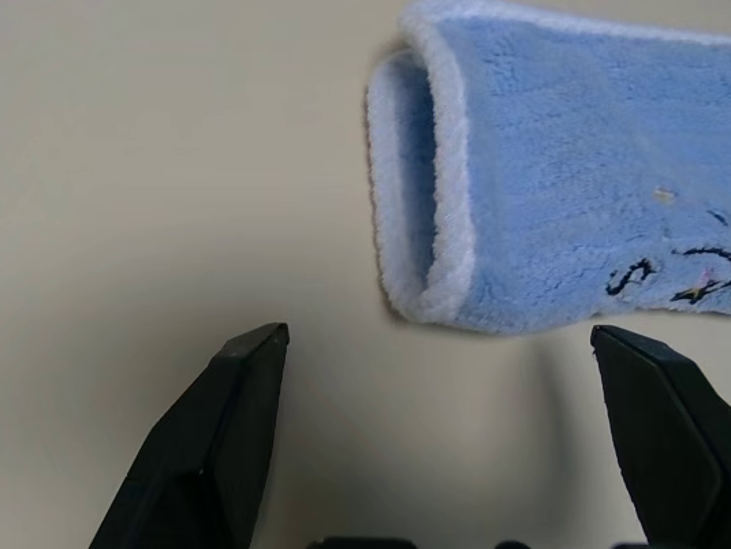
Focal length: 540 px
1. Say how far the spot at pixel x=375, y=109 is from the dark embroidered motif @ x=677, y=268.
Roughly 3.6 inches.
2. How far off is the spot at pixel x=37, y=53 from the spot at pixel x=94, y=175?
Roughly 1.7 inches.
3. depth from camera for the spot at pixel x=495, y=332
Roughly 5.2 inches.
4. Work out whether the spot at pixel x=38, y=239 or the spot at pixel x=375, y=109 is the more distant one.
The spot at pixel x=375, y=109.
